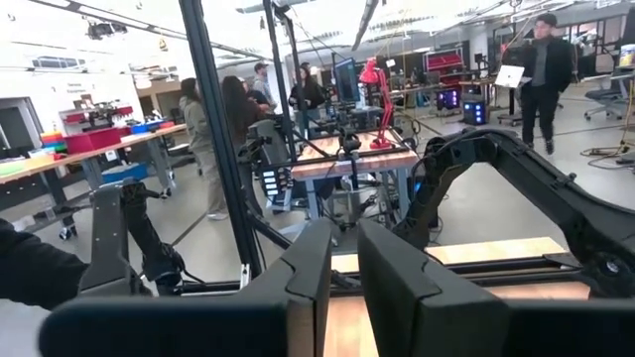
(1) Is the spot at 376,211 more in the foreground than the spot at 435,39? (Y/N)
Solution: Y
(2) Say the depth of the spot at 359,165. Answer in a sentence.
Solution: The spot at 359,165 sits about 6.4ft away.
(3) I'm checking: the spot at 519,268 further than 2ft from the camera? (Y/N)
Solution: Y
(4) How far does the spot at 43,216 lie from the point of view of this shot? Tell me briefly.
Solution: 11.4ft.
(5) What distance is the spot at 428,177 from the camera at? Tell me briefly.
Solution: Around 1.9ft.
(6) Depth estimate for the spot at 166,281, please. Tell me briefly.
Solution: Roughly 2.7ft.
(7) What is the distance between the spot at 166,281 and the spot at 435,39, measured point to point? Tell me briefly.
Solution: Somewhere around 17.3ft.
